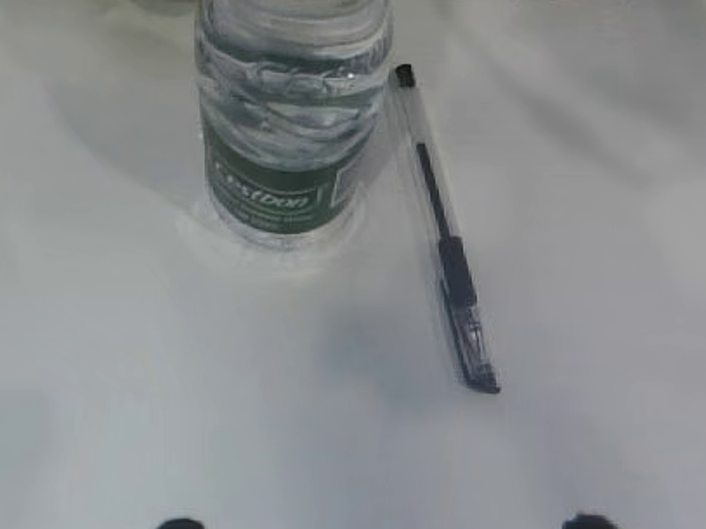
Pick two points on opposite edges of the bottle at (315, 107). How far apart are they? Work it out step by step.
Actual size: about 5.7 cm
Edges: (200, 107), (379, 107)
Apparent size = 379 - 200 = 179 px
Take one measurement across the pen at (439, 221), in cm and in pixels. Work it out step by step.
Actual size: about 15.0 cm
Edges: (400, 65), (482, 391)
Apparent size = sqrt((482 - 400)^2 + (391 - 65)^2) = 336 px
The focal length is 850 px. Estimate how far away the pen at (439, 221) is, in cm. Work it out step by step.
Depth = focal length * actual size / apparent size = 850 * 15.0 / 336 = 37.9 cm
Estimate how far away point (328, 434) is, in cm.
33.4
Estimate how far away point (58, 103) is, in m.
0.355
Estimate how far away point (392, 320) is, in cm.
35.1
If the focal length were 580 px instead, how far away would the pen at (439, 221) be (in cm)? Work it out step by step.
Depth = focal length * actual size / apparent size = 580 * 15.0 / 336 = 25.9 cm
